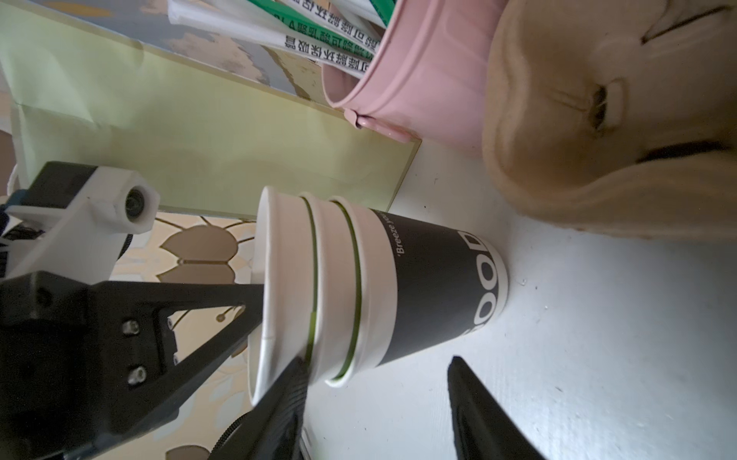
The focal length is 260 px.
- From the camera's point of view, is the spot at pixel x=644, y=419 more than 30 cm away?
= No.
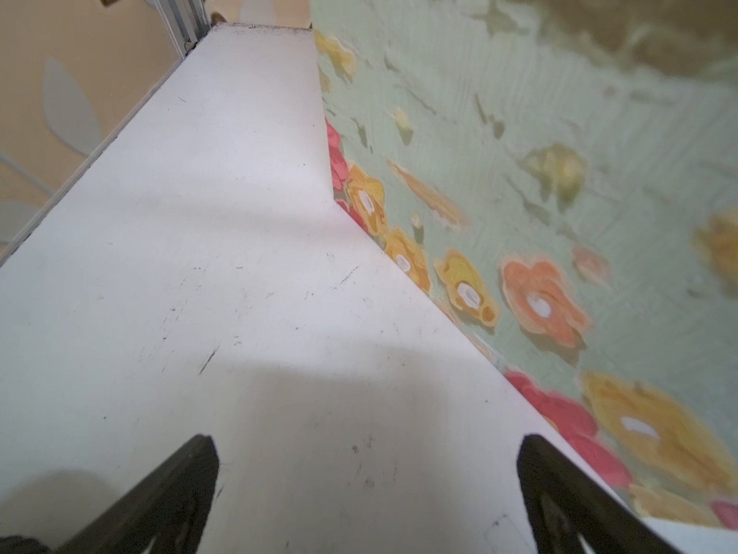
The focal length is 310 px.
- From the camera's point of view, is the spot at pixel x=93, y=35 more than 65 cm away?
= No.
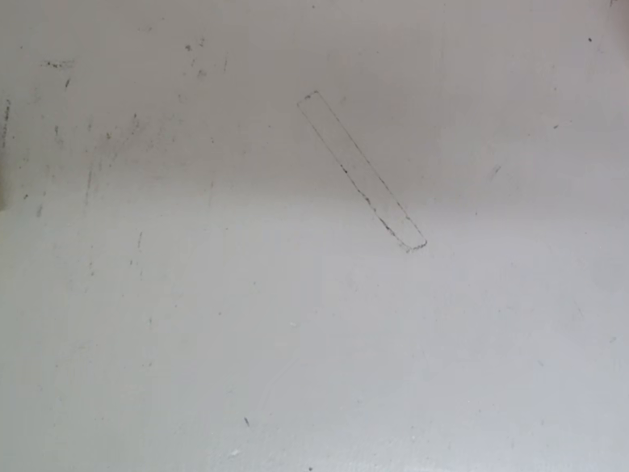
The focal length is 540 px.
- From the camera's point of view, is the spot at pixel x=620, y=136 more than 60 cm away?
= No.
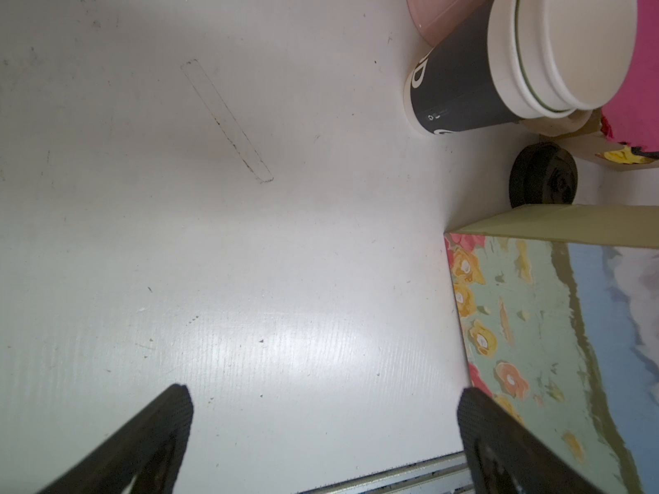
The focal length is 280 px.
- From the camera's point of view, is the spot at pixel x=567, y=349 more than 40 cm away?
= No.
